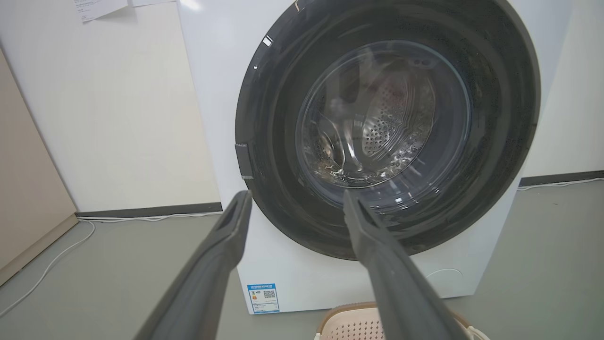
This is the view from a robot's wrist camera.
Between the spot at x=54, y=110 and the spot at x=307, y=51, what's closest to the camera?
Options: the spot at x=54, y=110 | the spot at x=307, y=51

the spot at x=307, y=51

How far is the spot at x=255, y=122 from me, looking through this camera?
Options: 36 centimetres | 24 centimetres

36 centimetres

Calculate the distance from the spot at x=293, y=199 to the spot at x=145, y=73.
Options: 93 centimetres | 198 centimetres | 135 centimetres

93 centimetres

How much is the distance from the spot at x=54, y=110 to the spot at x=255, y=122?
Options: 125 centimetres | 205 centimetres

125 centimetres

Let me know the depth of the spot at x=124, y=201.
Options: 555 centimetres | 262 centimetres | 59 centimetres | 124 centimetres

124 centimetres

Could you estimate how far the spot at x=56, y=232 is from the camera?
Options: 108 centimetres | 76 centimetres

108 centimetres

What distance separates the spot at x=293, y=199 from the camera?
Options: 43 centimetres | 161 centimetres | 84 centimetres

43 centimetres

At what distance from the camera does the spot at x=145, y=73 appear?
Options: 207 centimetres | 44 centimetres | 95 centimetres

95 centimetres

